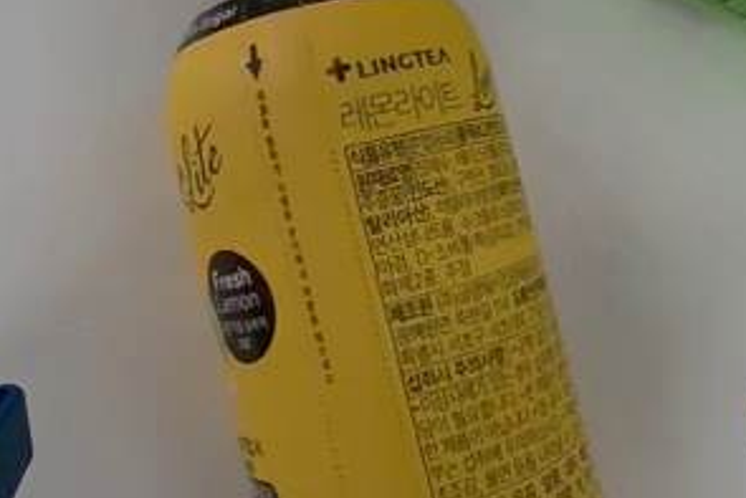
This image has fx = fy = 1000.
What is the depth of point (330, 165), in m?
0.162
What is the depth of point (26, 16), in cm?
21.3
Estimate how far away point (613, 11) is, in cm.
24.9
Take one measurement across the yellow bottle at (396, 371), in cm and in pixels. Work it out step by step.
True span ≈ 5.9 cm
Edge pixels: (237, 413), (558, 330)
Span in pixels = √((558 − 237)² + (413 − 330)²) = 332 px
